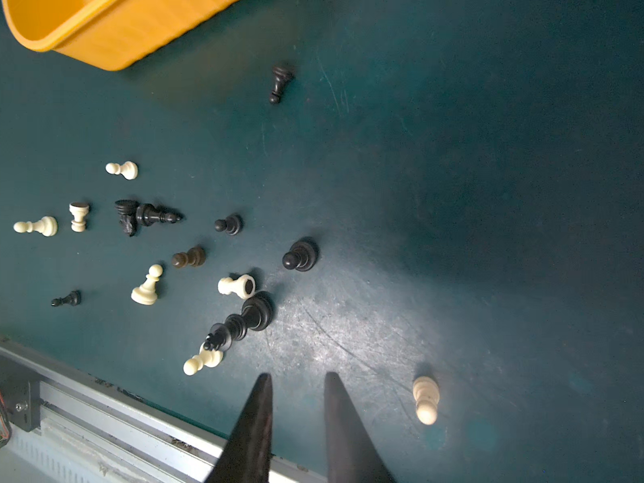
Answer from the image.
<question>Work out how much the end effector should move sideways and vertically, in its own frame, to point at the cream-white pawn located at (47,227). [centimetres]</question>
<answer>28.0 cm to the left, then 4.1 cm down</answer>
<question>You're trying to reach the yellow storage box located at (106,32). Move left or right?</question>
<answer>left</answer>
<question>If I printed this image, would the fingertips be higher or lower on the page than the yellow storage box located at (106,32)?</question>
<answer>lower</answer>
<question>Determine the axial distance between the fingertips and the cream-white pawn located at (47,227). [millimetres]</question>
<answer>around 217 mm</answer>
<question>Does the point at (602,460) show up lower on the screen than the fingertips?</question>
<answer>yes</answer>
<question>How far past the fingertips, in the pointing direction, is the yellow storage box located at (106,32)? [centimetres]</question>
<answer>around 18.3 cm</answer>
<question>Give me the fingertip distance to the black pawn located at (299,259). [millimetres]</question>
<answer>around 96 mm</answer>
